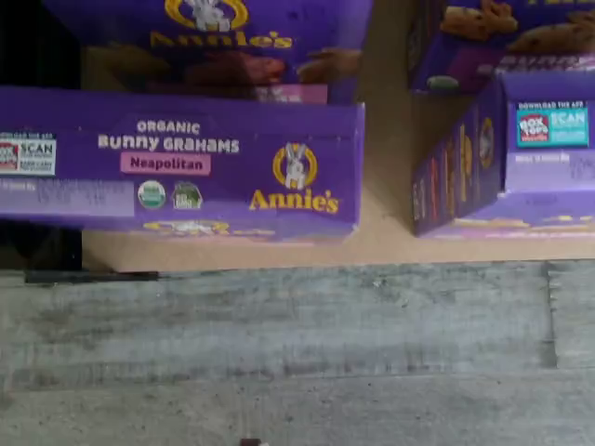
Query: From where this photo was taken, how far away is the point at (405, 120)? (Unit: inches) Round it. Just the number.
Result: 16
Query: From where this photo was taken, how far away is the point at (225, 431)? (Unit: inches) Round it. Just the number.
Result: 18
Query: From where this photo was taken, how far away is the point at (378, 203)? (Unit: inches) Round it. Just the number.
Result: 16
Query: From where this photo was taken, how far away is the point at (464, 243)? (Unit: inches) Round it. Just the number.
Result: 15
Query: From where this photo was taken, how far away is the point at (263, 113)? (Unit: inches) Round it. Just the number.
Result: 8
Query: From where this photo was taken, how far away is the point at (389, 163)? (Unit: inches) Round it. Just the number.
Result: 16
